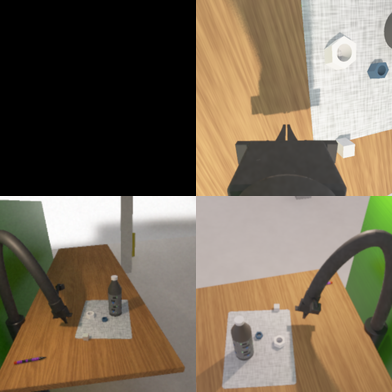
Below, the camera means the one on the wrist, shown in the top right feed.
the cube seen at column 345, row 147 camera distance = 190 mm
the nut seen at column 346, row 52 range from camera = 175 mm
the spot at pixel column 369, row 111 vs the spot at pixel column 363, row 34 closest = the spot at pixel column 363, row 34
